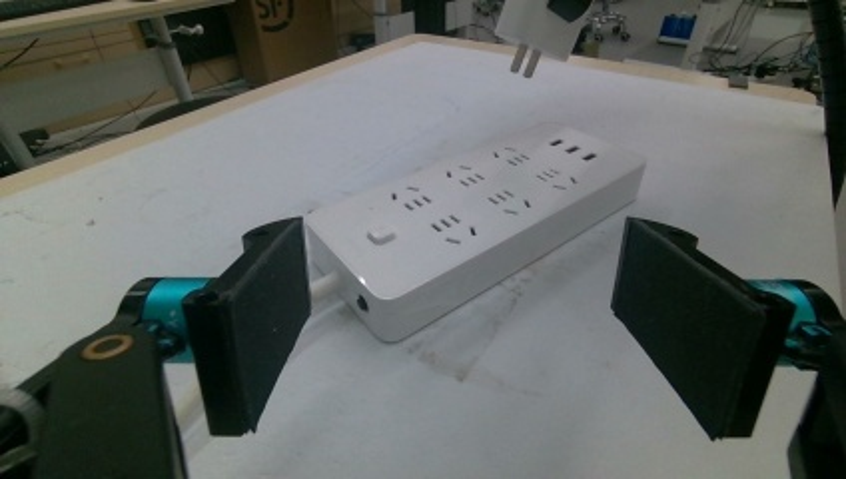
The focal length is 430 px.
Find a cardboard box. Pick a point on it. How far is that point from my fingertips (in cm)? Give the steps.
Where the fingertips would meet: at (460, 268), depth ≈ 11.4 cm
Cardboard box: at (284, 28), depth ≈ 236.9 cm
Forward = object depth − fingertip depth = 236.9 − 11.4 = 225.5 cm
Right of the fingertips ≈ -77.4 cm
Down from the fingertips ≈ -116.5 cm
Straight-line distance = √(forward² + right² + down²) = √(225.5² + (-77.4)² + (-116.5)²) = 265.4 cm
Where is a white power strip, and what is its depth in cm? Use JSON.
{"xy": [427, 238], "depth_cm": 22.5}
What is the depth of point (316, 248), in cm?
23.9
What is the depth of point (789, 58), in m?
2.678
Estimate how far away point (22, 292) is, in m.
0.242
